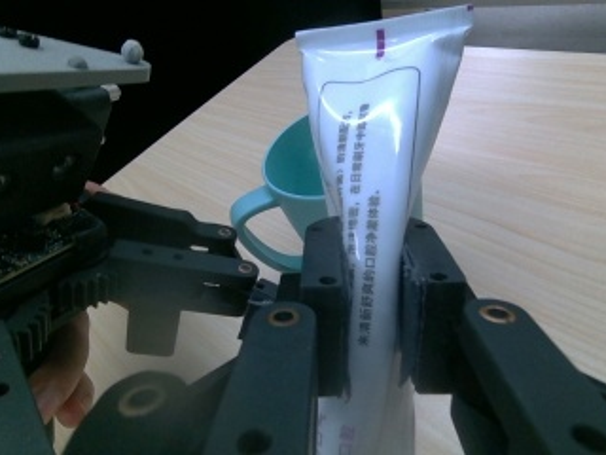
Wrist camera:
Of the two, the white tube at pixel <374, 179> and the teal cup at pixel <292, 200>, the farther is the teal cup.
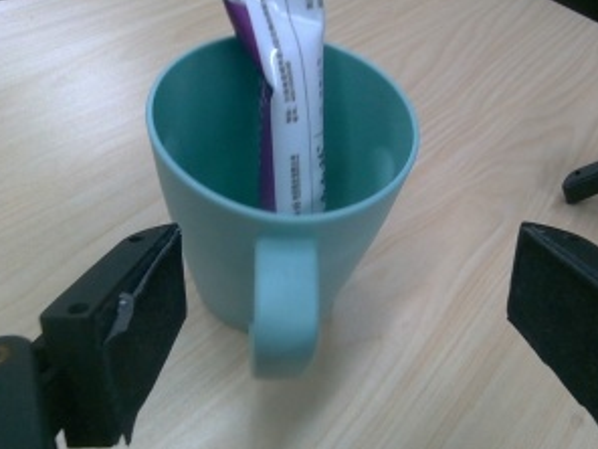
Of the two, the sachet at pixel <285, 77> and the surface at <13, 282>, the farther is the surface at <13, 282>.
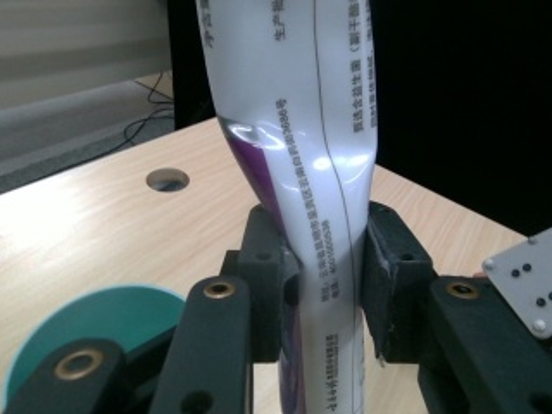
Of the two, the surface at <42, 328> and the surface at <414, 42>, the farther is the surface at <414, 42>.
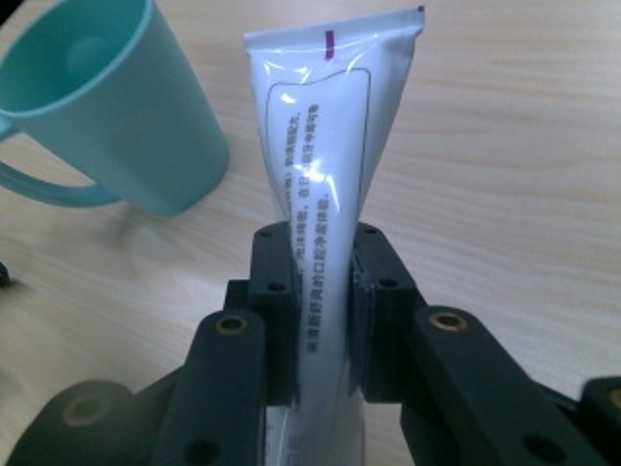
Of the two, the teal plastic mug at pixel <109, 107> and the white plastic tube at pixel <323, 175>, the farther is the teal plastic mug.
